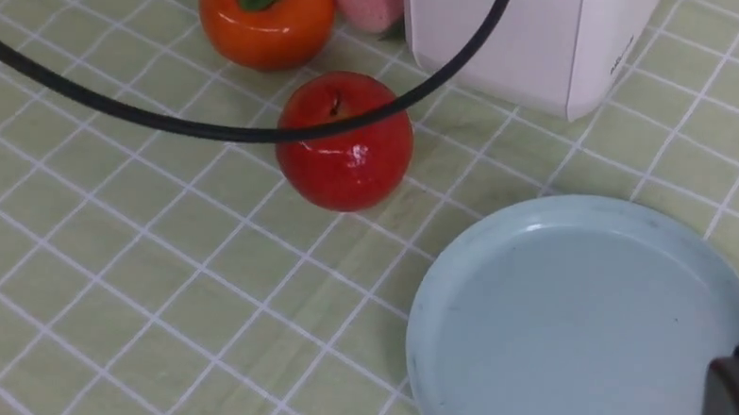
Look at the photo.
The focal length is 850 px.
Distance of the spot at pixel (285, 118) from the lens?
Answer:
0.501 m
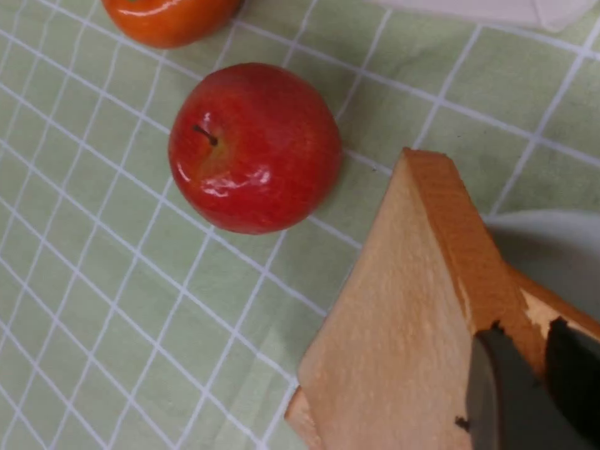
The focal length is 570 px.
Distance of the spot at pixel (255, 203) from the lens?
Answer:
0.254 m
